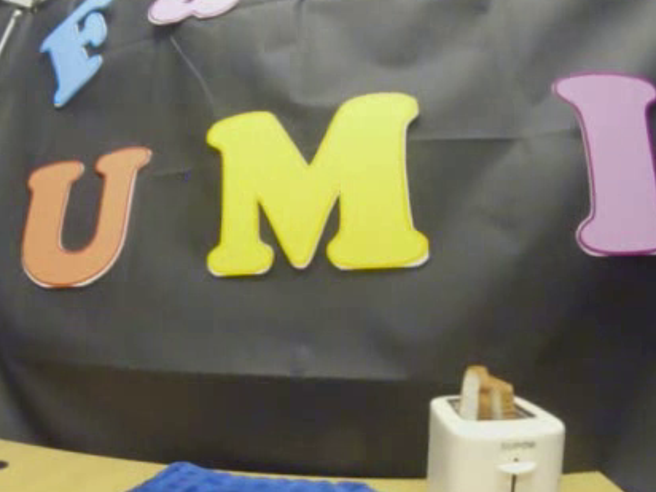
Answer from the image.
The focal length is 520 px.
The point at (269, 78) vs the white toaster at (492, 475): is the first one nearer the camera?
Answer: no
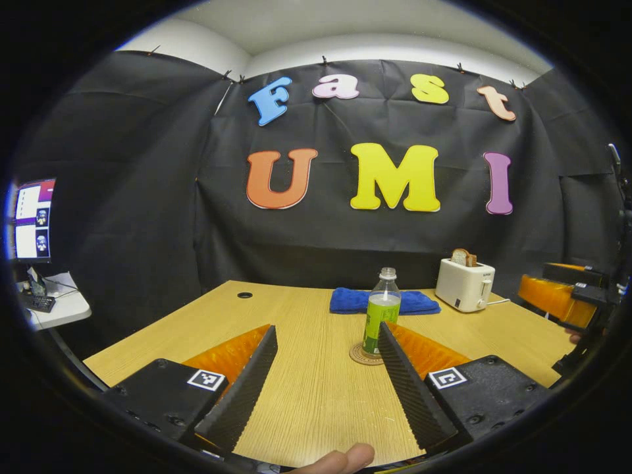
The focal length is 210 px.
The point at (480, 141) vs the round coaster at (365, 355): is the first one nearer the camera?
Answer: no
